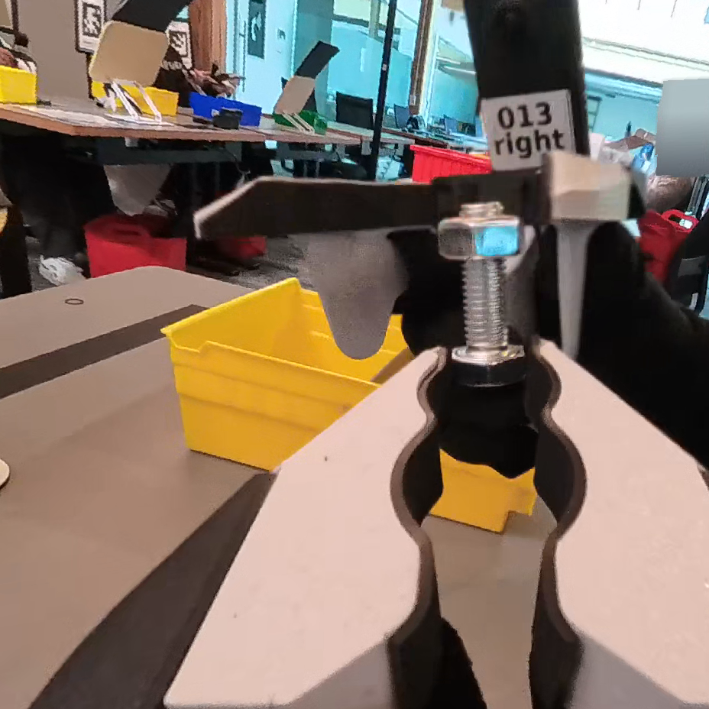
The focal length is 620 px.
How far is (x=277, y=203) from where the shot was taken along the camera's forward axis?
190 millimetres

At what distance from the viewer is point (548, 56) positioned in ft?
0.82

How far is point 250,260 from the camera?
3903mm

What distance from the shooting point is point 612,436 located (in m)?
0.09

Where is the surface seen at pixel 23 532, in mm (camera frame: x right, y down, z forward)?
(-198, 115, 430)

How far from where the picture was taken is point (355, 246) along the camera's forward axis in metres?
0.22

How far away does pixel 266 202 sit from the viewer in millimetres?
187

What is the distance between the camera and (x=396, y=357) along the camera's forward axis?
600 mm

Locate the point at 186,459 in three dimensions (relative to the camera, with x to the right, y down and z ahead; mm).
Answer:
(-125, 87, 523)

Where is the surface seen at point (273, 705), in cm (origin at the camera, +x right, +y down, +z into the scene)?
(-0.8, 3.6, 6.3)

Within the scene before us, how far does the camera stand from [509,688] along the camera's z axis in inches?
12.63

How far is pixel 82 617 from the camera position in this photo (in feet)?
1.20
